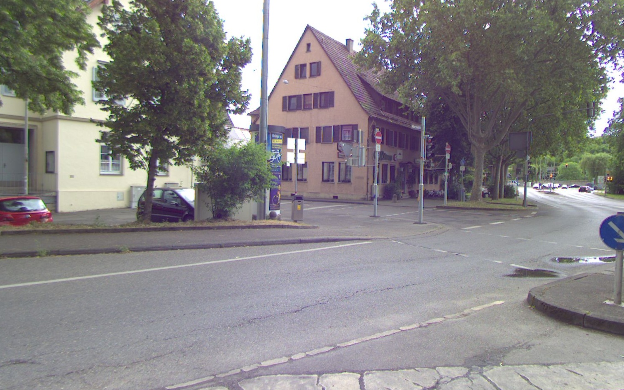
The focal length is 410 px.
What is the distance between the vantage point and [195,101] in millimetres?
10002

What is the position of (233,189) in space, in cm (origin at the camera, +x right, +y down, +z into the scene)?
(-233, -16, 1220)

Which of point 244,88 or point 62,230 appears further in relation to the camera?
point 244,88

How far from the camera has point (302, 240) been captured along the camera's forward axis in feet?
33.1

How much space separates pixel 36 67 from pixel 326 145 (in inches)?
935

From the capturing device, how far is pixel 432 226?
537 inches

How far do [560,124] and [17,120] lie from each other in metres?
43.4

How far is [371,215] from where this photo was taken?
18.3 meters

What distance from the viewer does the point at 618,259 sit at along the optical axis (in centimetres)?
828

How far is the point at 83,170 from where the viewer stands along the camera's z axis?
70.7 feet

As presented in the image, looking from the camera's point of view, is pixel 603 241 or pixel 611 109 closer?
pixel 603 241

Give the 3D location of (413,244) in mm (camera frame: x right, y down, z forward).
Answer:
(2487, 1176, 9990)

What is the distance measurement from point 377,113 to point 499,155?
18968mm

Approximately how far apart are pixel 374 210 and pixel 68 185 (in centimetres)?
1571

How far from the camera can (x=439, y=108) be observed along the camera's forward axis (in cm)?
3808

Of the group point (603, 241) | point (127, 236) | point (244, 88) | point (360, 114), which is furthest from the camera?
point (360, 114)

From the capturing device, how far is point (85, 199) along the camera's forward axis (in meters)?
21.6

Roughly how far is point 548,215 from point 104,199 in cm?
2295

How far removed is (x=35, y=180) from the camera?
22133mm

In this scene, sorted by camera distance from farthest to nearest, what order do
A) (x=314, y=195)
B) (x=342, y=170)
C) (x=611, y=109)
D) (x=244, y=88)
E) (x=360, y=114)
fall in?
1. (x=611, y=109)
2. (x=342, y=170)
3. (x=314, y=195)
4. (x=360, y=114)
5. (x=244, y=88)

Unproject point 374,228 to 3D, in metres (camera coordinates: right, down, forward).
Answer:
(1.98, 1.02, 12.96)

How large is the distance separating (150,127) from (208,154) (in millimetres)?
1984

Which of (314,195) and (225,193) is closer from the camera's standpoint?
(225,193)
